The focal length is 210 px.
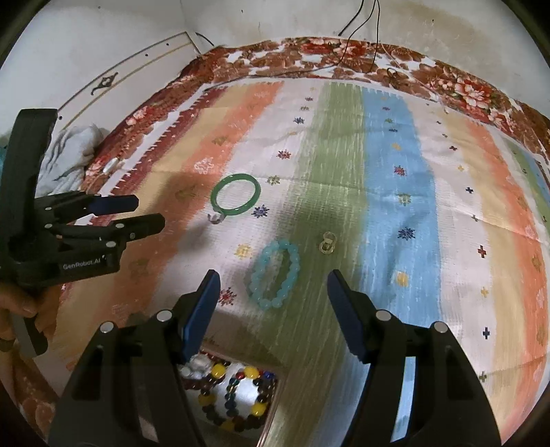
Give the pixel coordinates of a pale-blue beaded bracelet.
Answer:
(273, 274)

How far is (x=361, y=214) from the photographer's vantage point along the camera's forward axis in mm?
252

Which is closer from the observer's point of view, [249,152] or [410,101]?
[249,152]

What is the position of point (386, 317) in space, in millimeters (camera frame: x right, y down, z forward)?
(45, 38, 70)

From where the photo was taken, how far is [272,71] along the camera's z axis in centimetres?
58.6

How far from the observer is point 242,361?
6.94 inches

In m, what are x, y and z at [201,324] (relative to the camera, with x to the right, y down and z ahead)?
(-0.032, 0.045, 0.082)

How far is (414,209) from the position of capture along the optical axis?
24.0cm

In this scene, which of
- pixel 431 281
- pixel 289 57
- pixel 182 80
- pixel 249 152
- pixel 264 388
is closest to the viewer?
pixel 264 388

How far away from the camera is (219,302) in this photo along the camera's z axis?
0.21 meters

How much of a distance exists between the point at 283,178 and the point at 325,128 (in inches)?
6.00

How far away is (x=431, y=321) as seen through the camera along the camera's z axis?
6.32 inches

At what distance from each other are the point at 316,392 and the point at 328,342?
0.05 metres

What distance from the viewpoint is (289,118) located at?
0.40 meters

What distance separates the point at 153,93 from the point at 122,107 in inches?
6.49

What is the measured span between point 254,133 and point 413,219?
31.2 cm

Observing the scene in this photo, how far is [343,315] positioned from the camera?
8.8 centimetres

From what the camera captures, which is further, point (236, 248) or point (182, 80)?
point (182, 80)
